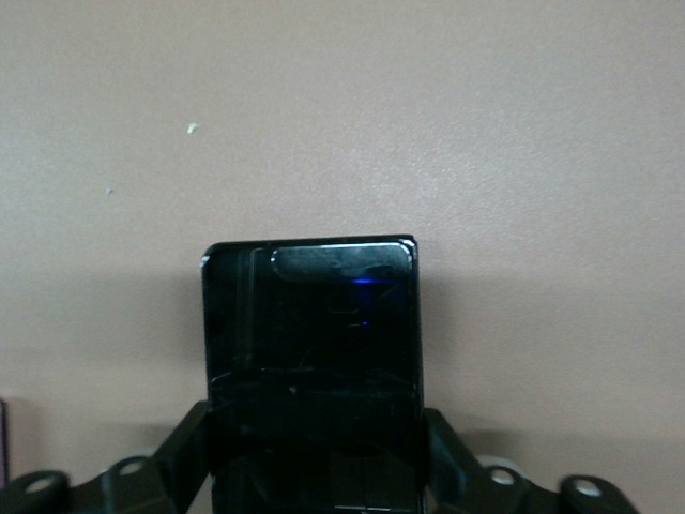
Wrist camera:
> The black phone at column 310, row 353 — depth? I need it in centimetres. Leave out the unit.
13.0
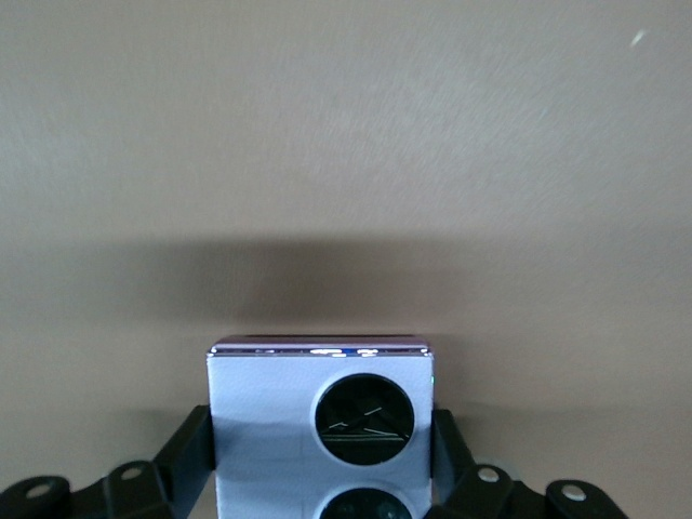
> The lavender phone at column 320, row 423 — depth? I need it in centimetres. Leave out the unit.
13.3
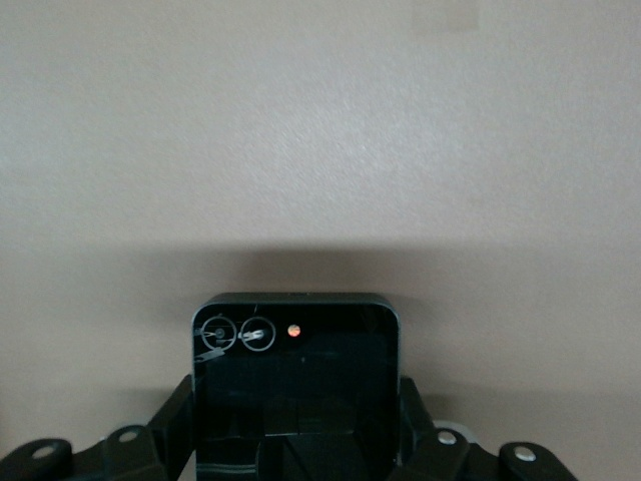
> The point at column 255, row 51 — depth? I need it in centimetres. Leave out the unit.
13.9
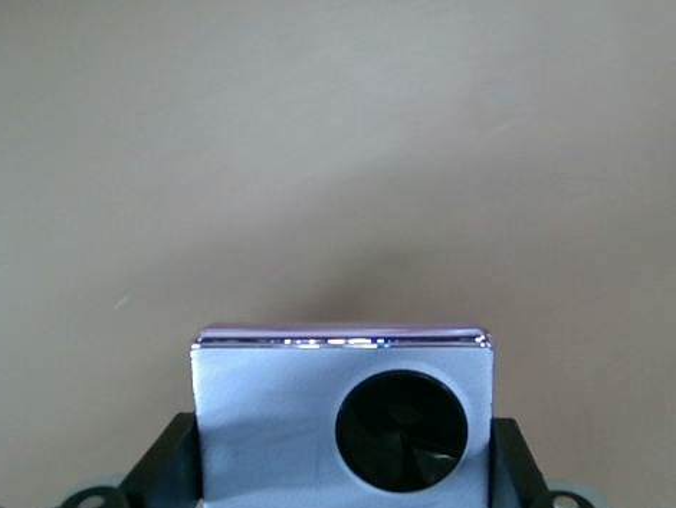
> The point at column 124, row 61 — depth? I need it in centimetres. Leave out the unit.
35.0
